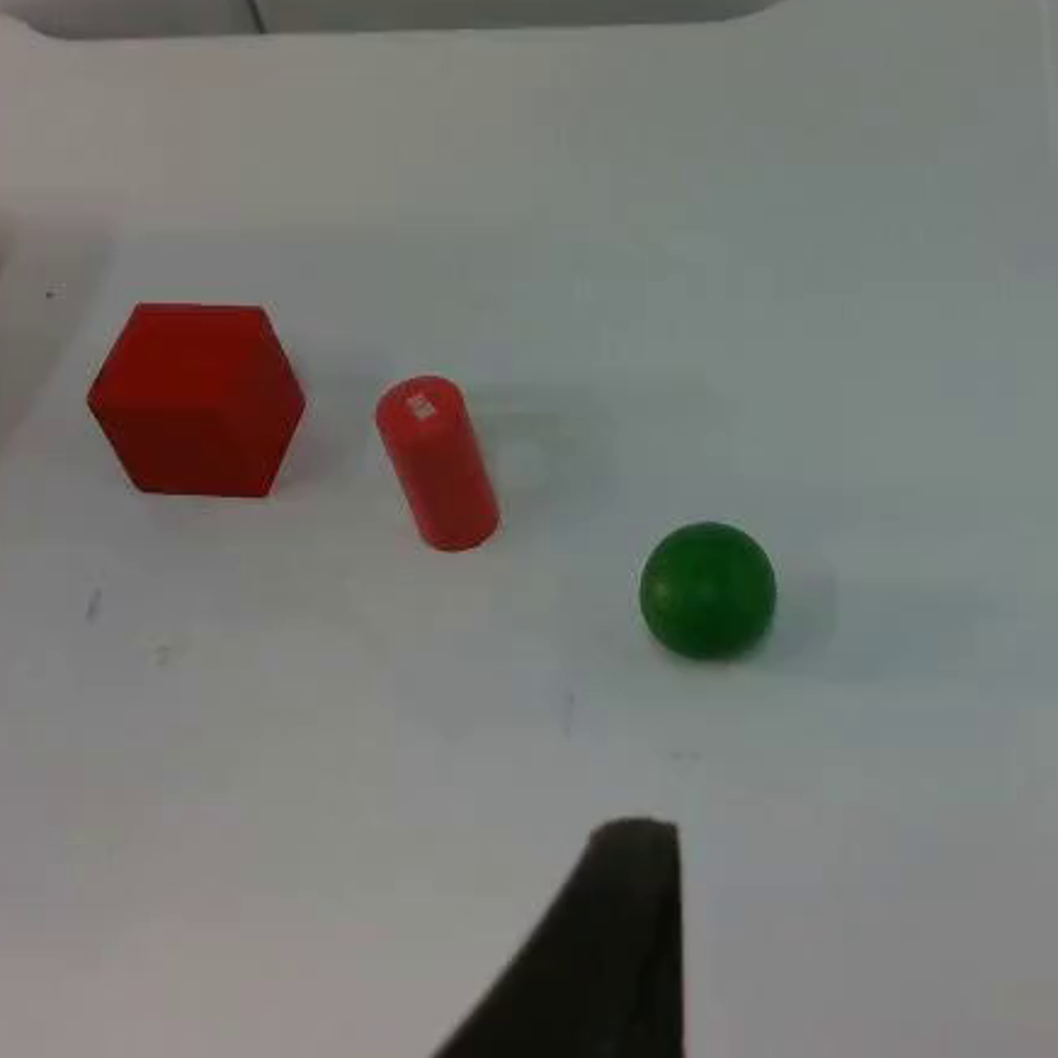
- Determine whether the cylinder at [438, 464] is wider than 0.052 metres.
- no
- From the camera, how far is the cube at [197, 399] in meters?
- 0.501 metres
- What's the distance to the cylinder at [438, 464] from the camera position in meters?
- 0.480 metres
